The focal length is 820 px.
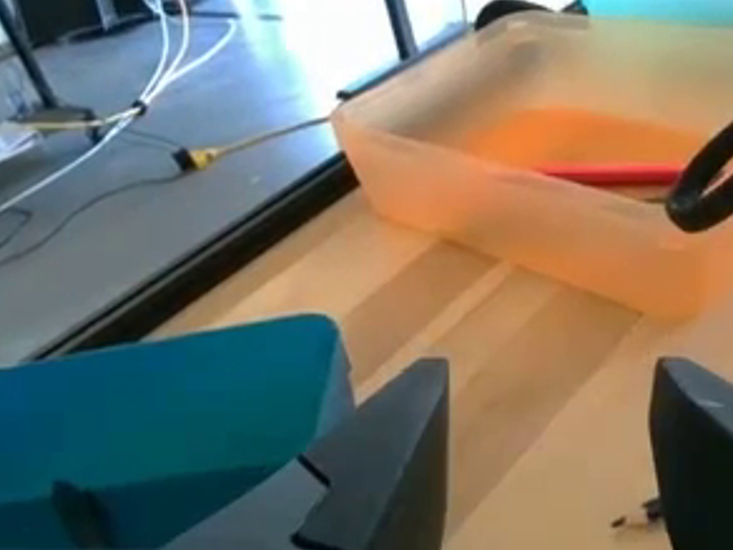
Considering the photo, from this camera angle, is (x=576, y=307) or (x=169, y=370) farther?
(x=576, y=307)

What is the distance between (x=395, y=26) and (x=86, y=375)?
3.21 m

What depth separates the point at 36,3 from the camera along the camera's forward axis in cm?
481.5

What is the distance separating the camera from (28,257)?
2.84 metres

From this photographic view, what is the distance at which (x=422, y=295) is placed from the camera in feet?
1.44

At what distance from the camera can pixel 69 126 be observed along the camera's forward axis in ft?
11.93

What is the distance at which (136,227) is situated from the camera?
279.0 cm

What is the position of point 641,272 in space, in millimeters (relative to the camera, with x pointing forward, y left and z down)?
(359, -126, -1)

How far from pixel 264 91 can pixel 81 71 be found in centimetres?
139.6

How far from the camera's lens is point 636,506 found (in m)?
0.29

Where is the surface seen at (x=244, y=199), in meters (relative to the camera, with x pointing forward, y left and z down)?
(2.742, 0.387, -0.247)

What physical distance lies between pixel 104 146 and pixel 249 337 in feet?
11.24

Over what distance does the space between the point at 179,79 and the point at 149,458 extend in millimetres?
3925

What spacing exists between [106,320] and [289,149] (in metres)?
2.57

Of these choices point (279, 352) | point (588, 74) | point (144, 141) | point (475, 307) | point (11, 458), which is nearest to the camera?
point (279, 352)

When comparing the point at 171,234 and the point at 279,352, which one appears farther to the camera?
the point at 171,234

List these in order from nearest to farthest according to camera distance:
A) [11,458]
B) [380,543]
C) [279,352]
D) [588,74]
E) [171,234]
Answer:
[380,543] < [279,352] < [11,458] < [588,74] < [171,234]

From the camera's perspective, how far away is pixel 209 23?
4.73 m

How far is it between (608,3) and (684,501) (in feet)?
1.92

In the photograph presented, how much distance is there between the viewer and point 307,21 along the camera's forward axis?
436.5cm

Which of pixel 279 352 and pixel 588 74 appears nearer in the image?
pixel 279 352

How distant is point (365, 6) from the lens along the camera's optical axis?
4.29 m

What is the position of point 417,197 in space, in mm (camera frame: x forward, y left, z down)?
(487, -32, -47)
